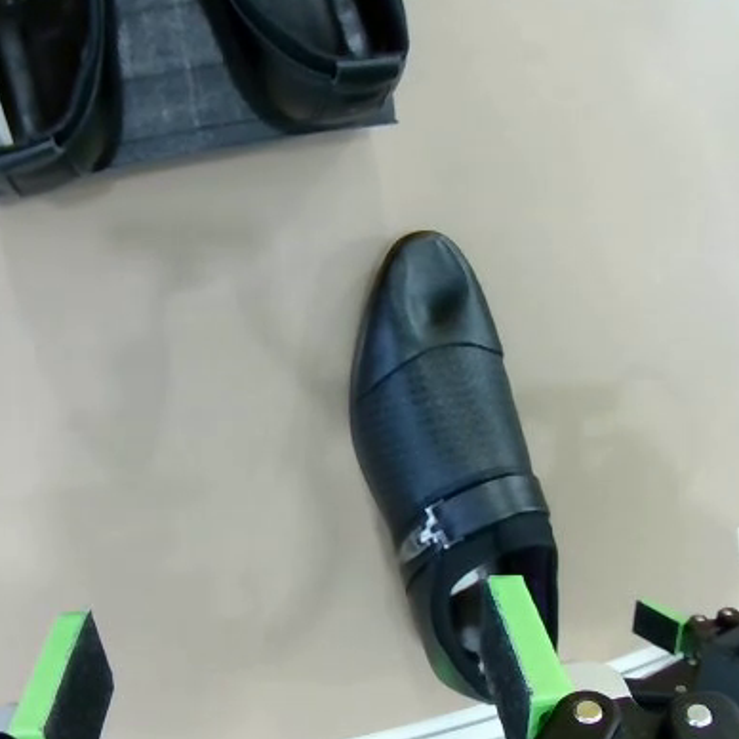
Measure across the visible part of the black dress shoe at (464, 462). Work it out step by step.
True span ≈ 9.0 cm
Edges: (370, 489), (524, 445)
Span in the image = √((524 - 370)² + (489 - 445)²) = 160 px
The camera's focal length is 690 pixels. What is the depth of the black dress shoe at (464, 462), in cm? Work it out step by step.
Depth = focal length · true span / span in the image = 690 · 9.0 / 160 = 38.8 cm
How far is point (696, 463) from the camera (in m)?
0.450
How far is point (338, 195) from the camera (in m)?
0.387
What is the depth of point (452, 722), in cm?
61.3
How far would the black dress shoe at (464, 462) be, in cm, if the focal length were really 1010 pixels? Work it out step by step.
Depth = focal length · true span / span in the image = 1010 · 9.0 / 160 = 56.8 cm
